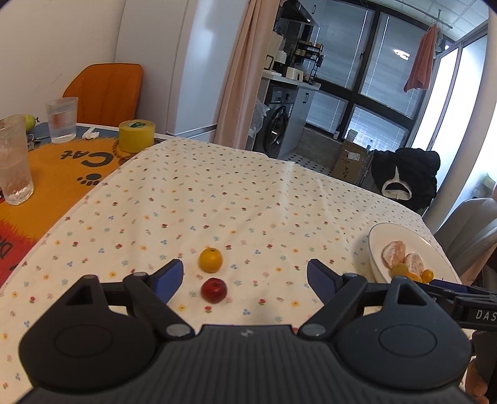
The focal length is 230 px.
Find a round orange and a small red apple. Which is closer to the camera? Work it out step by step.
Round orange: pixel (211, 258), depth ≈ 23.2 cm
Small red apple: pixel (213, 291), depth ≈ 20.2 cm
Comparison: 20.2 < 23.2
Answer: small red apple
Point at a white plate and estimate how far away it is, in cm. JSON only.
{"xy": [384, 233], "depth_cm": 33.1}
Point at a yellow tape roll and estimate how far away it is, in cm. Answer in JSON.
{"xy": [137, 134], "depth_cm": 40.5}
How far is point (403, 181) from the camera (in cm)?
102.3
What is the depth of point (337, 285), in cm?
9.8
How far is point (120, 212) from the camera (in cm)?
27.2
